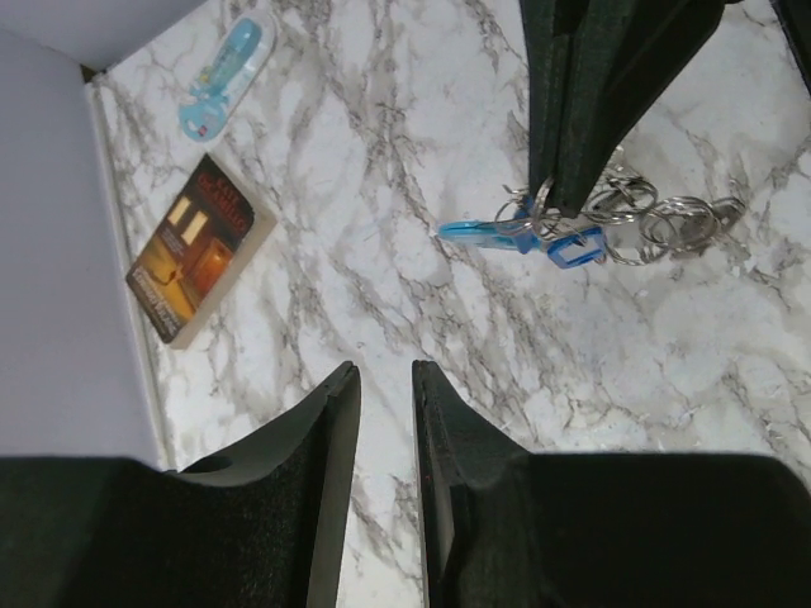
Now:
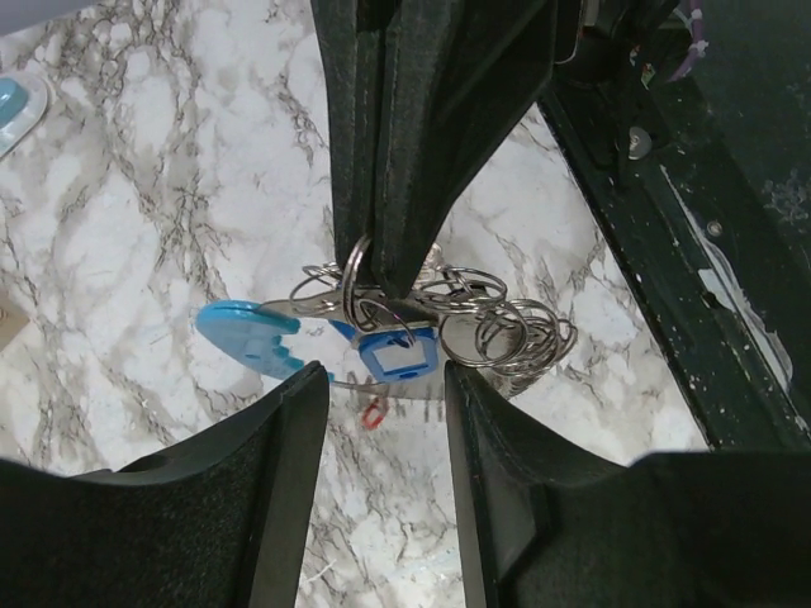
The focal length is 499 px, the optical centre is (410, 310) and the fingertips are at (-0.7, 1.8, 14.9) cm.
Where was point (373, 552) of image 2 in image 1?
[543, 420]
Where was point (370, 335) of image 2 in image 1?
[552, 241]
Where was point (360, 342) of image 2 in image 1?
[546, 247]
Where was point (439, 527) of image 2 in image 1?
[603, 406]
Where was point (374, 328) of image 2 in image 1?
[554, 237]
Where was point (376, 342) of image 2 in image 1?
[559, 245]
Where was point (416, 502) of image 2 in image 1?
[583, 383]
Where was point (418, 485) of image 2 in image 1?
[587, 370]
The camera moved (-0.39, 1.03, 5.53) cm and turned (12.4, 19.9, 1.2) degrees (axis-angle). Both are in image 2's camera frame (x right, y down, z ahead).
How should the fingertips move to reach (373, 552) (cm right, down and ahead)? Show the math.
Match in image 1: (543, 420)
Lens distortion: small, but the parallax is too slight for a reliable depth
Depth by eye ≈ 36.3 cm
Right of the camera ≈ -2.7 cm
Down from the camera ≈ 17.8 cm
From the fingertips = (right, down, depth) - fingertips = (-2.7, 17.8, 36.3) - (-0.7, 1.8, 14.9) = (-2.0, 16.0, 21.4) cm
Between the fingers? no
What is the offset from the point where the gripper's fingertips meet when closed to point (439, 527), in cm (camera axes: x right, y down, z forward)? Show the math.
Match in image 1: (603, 406)
Lens distortion: small, but the parallax is too slight for a reliable depth
Depth by eye ≈ 36.5 cm
Right of the camera = (x - centre x) * depth / focal length = (439 - 410) * 36.5 / 499 = 2.1 cm
Down from the camera = (y - centre y) * depth / focal length = (527 - 310) * 36.5 / 499 = 15.9 cm
From the fingertips = (right, down, depth) - fingertips = (2.1, 15.9, 36.5) - (-0.7, 1.8, 14.9) = (2.8, 14.1, 21.6) cm
Between the fingers? no
